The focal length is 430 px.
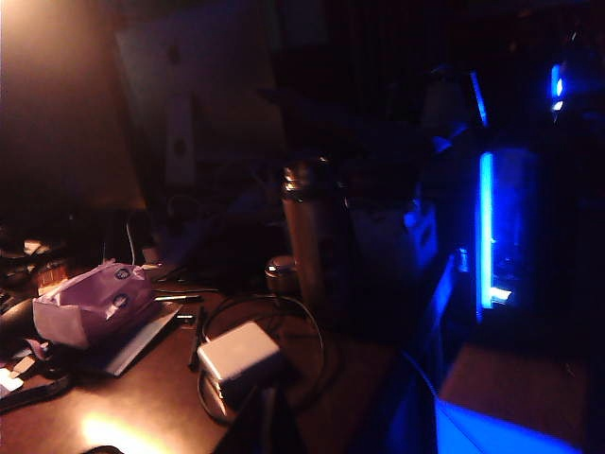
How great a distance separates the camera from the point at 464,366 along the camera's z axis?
16.69 inches

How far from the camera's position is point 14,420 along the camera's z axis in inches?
19.73

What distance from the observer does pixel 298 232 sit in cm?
53.4

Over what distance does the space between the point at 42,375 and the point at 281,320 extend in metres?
0.327

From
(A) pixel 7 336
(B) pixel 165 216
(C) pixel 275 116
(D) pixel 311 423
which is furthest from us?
(C) pixel 275 116

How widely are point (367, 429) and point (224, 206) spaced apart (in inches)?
32.09

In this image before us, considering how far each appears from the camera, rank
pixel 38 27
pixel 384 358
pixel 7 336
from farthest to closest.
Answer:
pixel 38 27, pixel 7 336, pixel 384 358

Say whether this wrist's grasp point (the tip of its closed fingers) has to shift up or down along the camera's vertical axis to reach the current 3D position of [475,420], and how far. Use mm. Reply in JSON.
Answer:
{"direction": "down", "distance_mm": 130}

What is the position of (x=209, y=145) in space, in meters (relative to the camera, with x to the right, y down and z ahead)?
(-0.305, -0.249, 1.331)

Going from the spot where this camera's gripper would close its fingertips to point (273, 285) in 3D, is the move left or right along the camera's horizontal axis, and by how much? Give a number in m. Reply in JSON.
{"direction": "left", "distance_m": 0.041}

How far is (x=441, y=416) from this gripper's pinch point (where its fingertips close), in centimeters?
34.7

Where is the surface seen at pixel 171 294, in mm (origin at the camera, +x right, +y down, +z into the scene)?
(-229, 116, 724)

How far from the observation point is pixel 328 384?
0.474 metres

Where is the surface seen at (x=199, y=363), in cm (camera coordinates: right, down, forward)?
(-13.6, 17.4, 54.5)

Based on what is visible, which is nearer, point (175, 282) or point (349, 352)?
point (349, 352)

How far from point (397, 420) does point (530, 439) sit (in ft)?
0.527

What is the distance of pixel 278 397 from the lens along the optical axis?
0.090 meters

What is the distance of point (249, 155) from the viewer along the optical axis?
4.139 ft

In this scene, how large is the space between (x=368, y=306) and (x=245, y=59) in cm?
84.6

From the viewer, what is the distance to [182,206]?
1.116 meters

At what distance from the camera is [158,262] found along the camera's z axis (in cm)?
80.3

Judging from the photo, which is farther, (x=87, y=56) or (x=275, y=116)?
(x=275, y=116)

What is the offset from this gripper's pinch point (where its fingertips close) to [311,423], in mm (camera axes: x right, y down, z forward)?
(12, 159, 332)

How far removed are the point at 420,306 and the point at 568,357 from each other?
0.637ft

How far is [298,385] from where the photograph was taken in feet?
1.571

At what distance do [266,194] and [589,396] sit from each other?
81.7 cm
